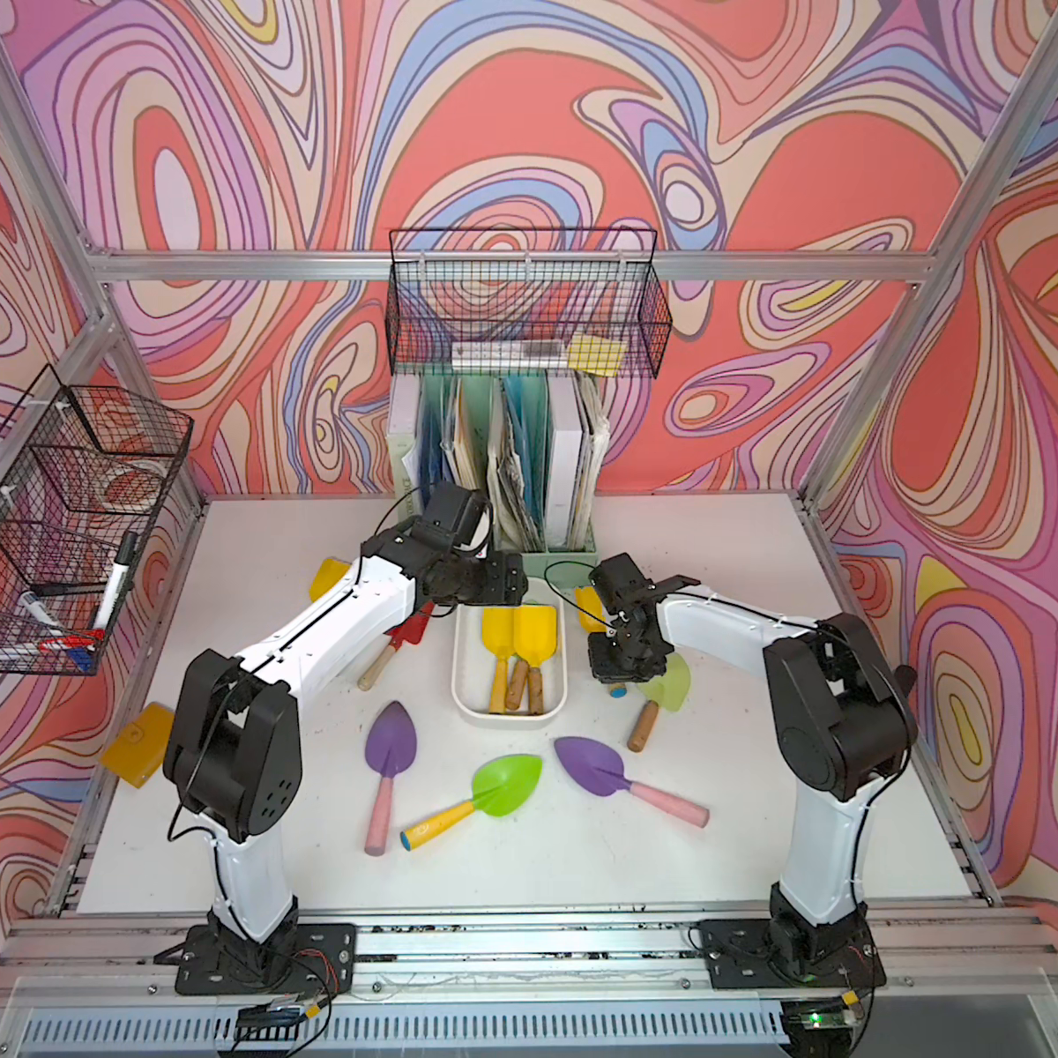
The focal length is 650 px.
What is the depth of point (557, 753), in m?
0.898
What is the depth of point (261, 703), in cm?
47.4
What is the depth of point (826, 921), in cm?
63.5
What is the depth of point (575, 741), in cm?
92.5
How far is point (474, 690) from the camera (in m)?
0.964
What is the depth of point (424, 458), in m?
0.973
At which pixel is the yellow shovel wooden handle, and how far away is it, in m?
(536, 685), 0.958 m
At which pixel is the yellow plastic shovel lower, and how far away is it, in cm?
(590, 614), 82.7 cm
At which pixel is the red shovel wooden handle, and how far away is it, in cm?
(413, 631), 103.1 cm
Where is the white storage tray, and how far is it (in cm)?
(471, 662), 100.1 cm
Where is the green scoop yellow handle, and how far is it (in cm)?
(502, 784), 88.1 cm
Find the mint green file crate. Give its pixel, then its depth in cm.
(523, 437), 98.1 cm
